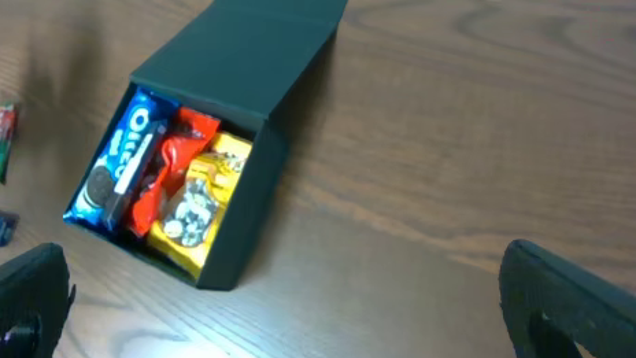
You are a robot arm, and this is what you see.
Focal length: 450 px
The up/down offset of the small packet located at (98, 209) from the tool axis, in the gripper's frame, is 0.229 m down.
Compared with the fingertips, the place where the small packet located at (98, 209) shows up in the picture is higher.
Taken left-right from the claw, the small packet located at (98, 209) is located 0.201 m left.
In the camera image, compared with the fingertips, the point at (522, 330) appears lower.
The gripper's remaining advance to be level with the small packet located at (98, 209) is 0.328 m.
